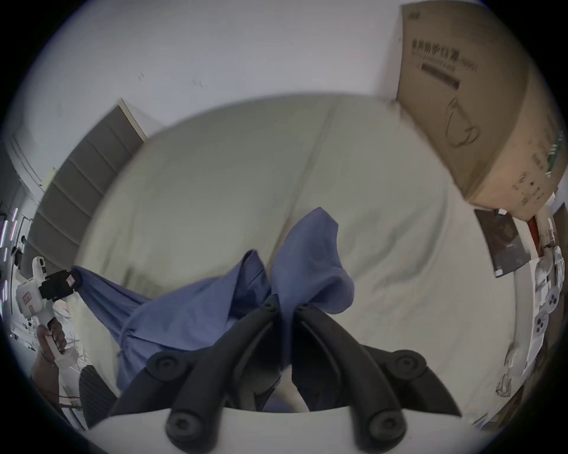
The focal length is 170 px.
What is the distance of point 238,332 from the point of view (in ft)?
0.215

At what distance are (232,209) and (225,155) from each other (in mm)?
190

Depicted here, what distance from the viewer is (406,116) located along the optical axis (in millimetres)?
416

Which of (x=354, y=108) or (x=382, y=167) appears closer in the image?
(x=382, y=167)

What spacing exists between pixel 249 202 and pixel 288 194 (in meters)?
0.073

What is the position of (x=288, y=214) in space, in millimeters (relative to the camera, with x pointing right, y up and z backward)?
(8, 22, -275)

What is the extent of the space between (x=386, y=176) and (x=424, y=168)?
0.126 metres

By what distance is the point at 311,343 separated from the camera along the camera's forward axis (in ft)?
0.225

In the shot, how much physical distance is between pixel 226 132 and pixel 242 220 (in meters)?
0.372

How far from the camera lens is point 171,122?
746mm

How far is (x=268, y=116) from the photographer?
481mm

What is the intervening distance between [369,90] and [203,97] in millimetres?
800

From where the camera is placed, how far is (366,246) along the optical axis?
0.228 metres

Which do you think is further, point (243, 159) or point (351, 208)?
point (243, 159)

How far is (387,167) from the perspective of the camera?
0.975 ft

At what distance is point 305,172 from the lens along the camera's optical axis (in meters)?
0.316

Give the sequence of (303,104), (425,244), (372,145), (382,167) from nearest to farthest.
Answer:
1. (425,244)
2. (382,167)
3. (372,145)
4. (303,104)

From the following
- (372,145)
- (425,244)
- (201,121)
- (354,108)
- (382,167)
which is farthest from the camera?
(201,121)

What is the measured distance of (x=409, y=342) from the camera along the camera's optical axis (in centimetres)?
14.9

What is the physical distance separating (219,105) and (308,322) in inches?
38.09

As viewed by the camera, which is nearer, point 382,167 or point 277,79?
point 382,167

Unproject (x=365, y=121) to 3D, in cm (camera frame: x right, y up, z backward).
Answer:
(24.4, 31.7, -39.8)

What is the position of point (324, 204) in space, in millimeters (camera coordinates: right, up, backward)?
(67, 37, -273)
